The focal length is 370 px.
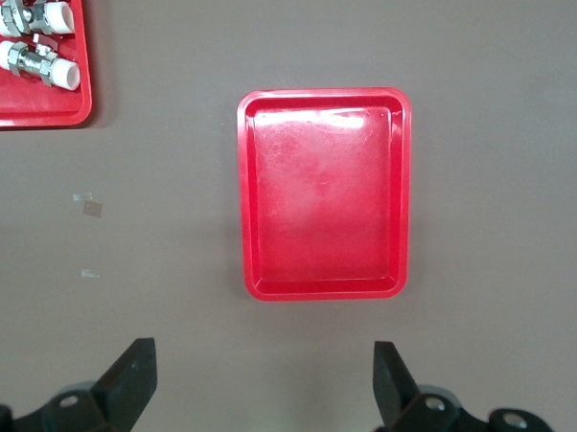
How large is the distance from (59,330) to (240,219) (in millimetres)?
381

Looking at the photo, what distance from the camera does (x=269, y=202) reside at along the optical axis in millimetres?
608

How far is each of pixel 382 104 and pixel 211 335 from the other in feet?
1.58

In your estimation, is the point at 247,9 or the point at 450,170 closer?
the point at 247,9

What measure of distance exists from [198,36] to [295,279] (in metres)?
0.42

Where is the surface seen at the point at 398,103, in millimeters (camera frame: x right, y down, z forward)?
(165, -168, 552)

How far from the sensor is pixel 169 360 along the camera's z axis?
0.66 meters

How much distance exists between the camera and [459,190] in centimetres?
60.2

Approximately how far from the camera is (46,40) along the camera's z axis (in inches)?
21.31

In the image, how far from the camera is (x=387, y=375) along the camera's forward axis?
0.411ft

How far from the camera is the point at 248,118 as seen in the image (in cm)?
57.0

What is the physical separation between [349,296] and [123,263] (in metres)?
0.38

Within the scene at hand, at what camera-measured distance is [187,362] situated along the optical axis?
0.66 metres

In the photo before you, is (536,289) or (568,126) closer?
(568,126)

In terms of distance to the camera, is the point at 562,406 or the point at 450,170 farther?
the point at 562,406

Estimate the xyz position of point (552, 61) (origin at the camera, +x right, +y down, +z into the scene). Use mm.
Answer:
(411, -240, 565)

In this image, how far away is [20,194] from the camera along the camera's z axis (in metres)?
0.61

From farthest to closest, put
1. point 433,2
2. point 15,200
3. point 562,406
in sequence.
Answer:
point 562,406 > point 15,200 > point 433,2

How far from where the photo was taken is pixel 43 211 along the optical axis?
619 mm

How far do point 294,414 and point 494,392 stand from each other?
36.3cm

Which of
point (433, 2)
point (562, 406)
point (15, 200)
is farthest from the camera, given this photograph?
point (562, 406)

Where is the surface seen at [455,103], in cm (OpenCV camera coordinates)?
(26.4, -17.7, 57.9)

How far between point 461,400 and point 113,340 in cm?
63.4
